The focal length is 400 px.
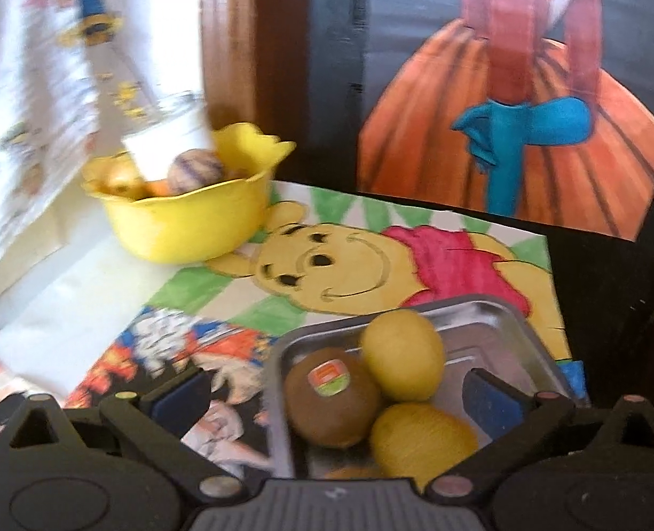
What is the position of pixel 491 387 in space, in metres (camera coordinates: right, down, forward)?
(0.053, 0.039, 0.115)

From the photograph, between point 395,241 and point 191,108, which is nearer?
point 191,108

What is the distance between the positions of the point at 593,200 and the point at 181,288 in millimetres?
714

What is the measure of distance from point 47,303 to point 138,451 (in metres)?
0.355

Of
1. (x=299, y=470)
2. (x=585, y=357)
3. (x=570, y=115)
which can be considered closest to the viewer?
(x=299, y=470)

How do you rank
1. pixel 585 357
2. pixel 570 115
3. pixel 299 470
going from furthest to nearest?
pixel 585 357, pixel 570 115, pixel 299 470

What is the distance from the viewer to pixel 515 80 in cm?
55.2

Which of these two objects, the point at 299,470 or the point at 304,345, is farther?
the point at 304,345

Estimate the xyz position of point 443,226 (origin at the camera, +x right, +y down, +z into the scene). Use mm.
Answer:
(137, -47, 451)

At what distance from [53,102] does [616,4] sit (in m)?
0.804

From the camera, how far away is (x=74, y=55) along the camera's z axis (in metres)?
0.294

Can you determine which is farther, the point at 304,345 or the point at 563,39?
the point at 563,39

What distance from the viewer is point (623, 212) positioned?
0.619m

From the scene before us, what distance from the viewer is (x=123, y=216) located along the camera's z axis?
0.324 metres

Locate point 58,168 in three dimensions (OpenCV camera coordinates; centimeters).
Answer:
(-27.0, -9.8, 32.3)

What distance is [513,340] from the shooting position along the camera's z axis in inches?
10.94

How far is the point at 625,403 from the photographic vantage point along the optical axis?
0.079 metres

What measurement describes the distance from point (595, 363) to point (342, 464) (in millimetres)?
930

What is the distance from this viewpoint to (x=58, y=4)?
0.248 metres

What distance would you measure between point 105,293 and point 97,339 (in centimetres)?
6.3

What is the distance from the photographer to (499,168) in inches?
25.39

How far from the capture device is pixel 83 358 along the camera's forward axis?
0.276 meters

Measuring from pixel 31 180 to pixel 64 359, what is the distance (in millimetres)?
169
